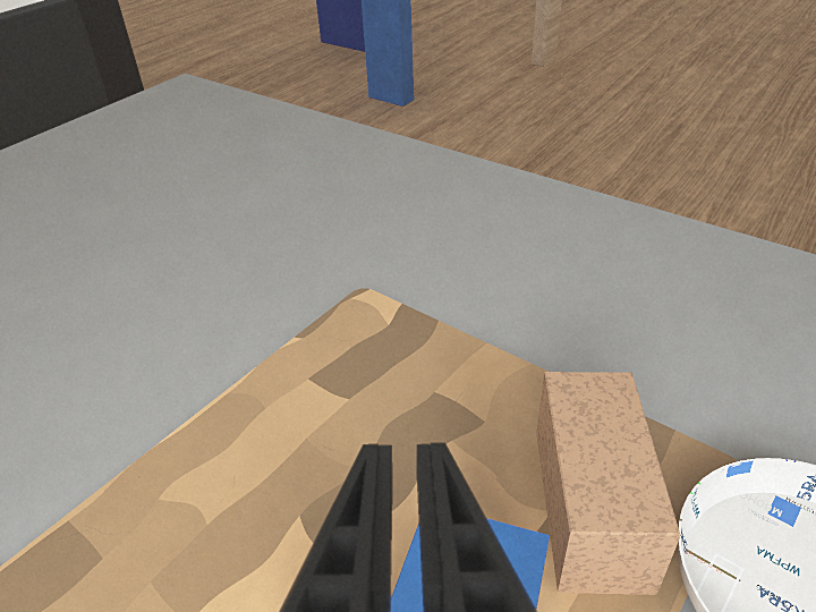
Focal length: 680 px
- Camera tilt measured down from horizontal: 40°
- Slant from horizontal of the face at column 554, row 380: 0°
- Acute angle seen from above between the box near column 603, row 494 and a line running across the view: 88°
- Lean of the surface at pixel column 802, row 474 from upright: 12°
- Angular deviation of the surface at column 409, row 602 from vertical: 90°
